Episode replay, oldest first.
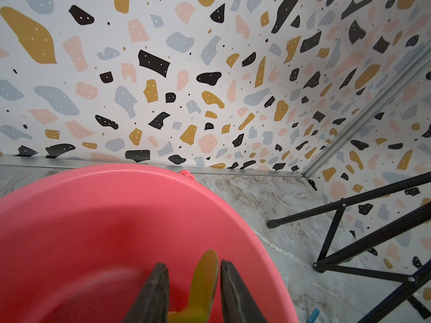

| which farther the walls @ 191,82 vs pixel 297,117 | pixel 297,117 |
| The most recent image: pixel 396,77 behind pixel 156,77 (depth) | 10.5 inches |
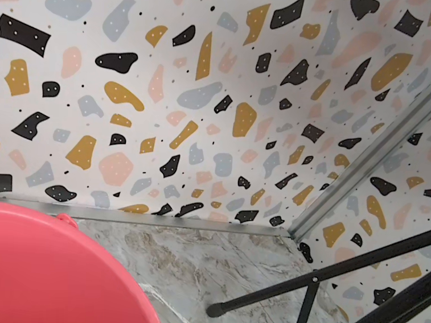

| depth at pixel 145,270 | 20.4 inches |
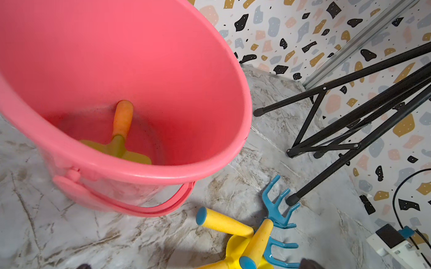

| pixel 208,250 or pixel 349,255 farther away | pixel 349,255 |
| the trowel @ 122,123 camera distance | 10.3 inches |
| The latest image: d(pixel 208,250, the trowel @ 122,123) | 8.3 inches |
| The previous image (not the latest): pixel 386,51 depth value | 26.0 inches |
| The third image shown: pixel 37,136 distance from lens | 3.7 inches |
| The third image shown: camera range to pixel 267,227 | 13.3 inches |
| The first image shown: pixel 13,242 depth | 3.8 inches |
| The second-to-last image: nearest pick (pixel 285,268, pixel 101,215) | pixel 101,215 |
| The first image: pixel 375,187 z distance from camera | 24.8 inches |
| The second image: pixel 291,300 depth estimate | 26.7 inches |
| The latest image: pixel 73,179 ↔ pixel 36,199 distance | 7.0 inches |
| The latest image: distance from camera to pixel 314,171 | 22.1 inches |
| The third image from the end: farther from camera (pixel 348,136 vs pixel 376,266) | pixel 348,136 |
